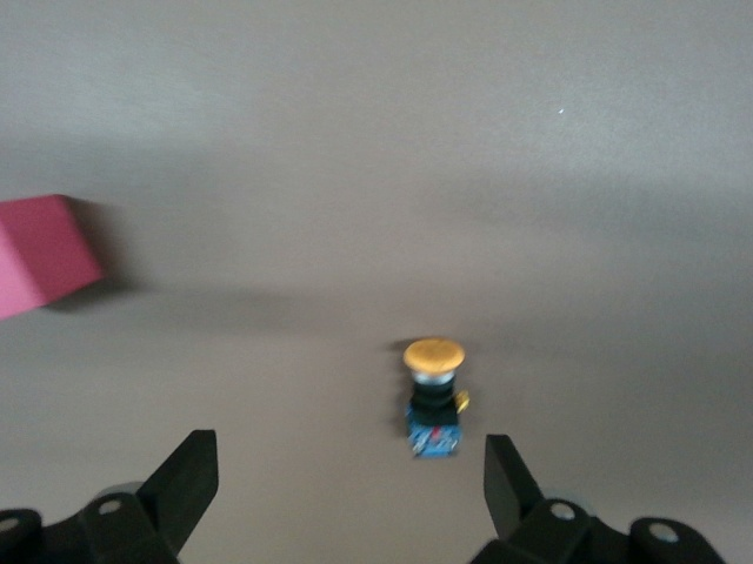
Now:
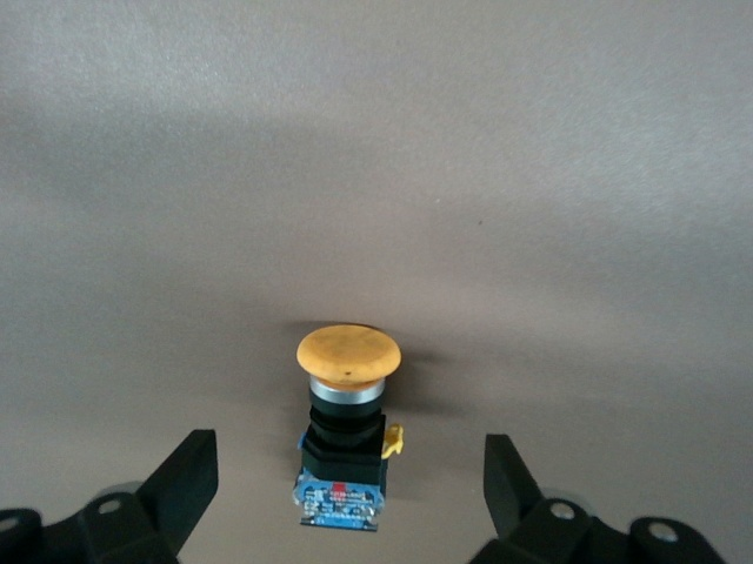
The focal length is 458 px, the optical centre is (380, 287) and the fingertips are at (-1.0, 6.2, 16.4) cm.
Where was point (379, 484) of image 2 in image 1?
[458, 426]
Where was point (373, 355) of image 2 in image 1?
[446, 356]
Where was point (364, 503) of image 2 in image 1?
[450, 439]
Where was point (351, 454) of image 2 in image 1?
[440, 411]
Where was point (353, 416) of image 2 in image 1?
[437, 391]
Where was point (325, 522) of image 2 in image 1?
[427, 455]
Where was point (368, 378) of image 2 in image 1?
[445, 369]
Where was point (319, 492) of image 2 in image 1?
[424, 436]
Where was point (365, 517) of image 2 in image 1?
[450, 449]
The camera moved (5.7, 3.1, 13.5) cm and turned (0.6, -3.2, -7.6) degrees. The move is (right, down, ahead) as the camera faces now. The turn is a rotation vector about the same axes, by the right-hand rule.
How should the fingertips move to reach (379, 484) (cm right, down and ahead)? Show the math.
Same point in image 1: (458, 426)
Lens distortion: small
Corrected for the turn = (458, 426) rotated by (-0.6, 3.2, 7.6) degrees = (465, 444)
Disparity in x = 465 - 379 = 86 px
Pixels from centre = 465 - 380 = 85 px
Depth = (focal length × move right - pixels from centre × move ahead) / disparity = (458 × 5.7 - 85 × 13.5) / 86 = (2610.6 - 1147.5) / 86 = 1463.1 / 86 = 17.0 cm
Right of the camera = (x - centre x) × depth / focal length = (379 - 380) × 17.0 / 458 = 0.0 cm
Down from the camera = (y - centre y) × depth / focal length = (484 - 287) × 17.0 / 458 = 7.3 cm
From the fingertips = (right, down, depth) - fingertips = (0.0, 7.3, 17.0) - (-1.0, 6.2, 16.4) = (1.0, 1.1, 0.6) cm
Would closing now pinch that exact spot? maybe
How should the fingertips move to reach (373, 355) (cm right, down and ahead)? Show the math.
Same point in image 1: (446, 356)
Lens distortion: small
Corrected for the turn = (446, 356) rotated by (-0.6, 3.2, 7.6) degrees = (462, 371)
Disparity in x = 462 - 373 = 89 px
Pixels from centre = 462 - 380 = 82 px
Depth = (focal length × move right - pixels from centre × move ahead) / disparity = (458 × 5.7 - 82 × 13.5) / 89 = (2610.6 - 1107) / 89 = 1503.6 / 89 = 16.9 cm
Right of the camera = (x - centre x) × depth / focal length = (373 - 380) × 16.9 / 458 = -0.3 cm
Down from the camera = (y - centre y) × depth / focal length = (355 - 287) × 16.9 / 458 = 2.5 cm
From the fingertips = (right, down, depth) - fingertips = (-0.3, 2.5, 16.9) - (-1.0, 6.2, 16.4) = (0.7, -3.7, 0.5) cm
Would closing now pinch that exact spot? no
